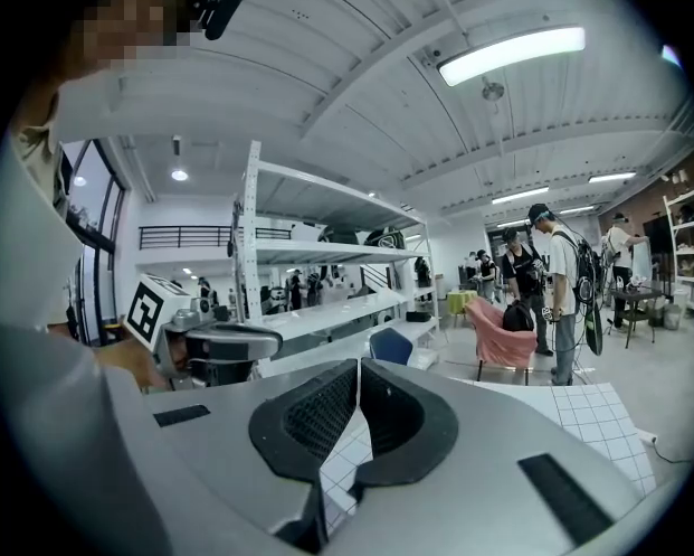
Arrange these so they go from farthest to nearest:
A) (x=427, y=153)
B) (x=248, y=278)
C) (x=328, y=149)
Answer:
(x=427, y=153) → (x=328, y=149) → (x=248, y=278)

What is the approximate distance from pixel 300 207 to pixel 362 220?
72.0 cm

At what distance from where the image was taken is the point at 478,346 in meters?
1.348

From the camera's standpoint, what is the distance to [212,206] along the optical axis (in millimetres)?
5474

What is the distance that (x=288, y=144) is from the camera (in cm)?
150.8

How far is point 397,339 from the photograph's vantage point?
1259 mm

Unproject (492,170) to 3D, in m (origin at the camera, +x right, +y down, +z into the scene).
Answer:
(2.626, -1.982, 2.151)

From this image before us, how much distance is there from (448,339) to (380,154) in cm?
323.8

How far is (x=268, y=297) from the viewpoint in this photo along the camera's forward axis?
583.9 cm

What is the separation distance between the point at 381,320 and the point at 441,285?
12.724ft

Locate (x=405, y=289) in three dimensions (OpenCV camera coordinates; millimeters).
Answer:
(827, 160, 2315)

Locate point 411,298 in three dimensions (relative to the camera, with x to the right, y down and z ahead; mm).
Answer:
(616, 192, 1532)

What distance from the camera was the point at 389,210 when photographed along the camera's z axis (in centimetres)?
151.4

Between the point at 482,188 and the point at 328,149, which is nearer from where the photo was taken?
the point at 328,149

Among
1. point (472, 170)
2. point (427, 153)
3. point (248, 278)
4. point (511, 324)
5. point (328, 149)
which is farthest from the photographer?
point (472, 170)

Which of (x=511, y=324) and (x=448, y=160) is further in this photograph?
(x=448, y=160)

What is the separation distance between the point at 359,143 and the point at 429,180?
1338 mm

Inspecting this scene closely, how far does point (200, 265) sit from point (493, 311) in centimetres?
889.2

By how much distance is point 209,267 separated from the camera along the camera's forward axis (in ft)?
20.426

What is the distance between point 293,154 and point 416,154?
5.666 ft

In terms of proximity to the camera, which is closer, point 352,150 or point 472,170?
point 352,150

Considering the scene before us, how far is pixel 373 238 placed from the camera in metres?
1.627

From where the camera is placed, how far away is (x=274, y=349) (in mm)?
165
